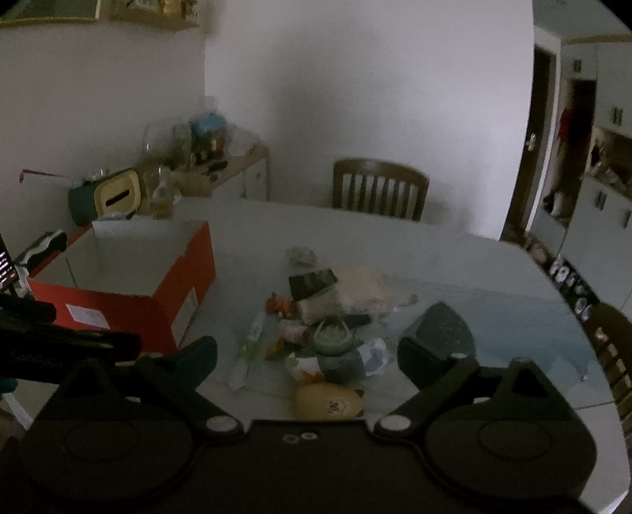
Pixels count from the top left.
how far away is the yellow toy at (x=328, y=401) from the surface at (x=283, y=118)
In cm, please. A rough figure will do. Answer: 132
Estimate depth: the yellow toy at (x=328, y=401). In cm, please. A rough figure will do. Answer: 27
Assess if the surface at (x=511, y=252) is at a larger distance from the camera than the dark green oval mat at (x=442, y=328). Write 1 for yes and 0 for no. Answer: 1
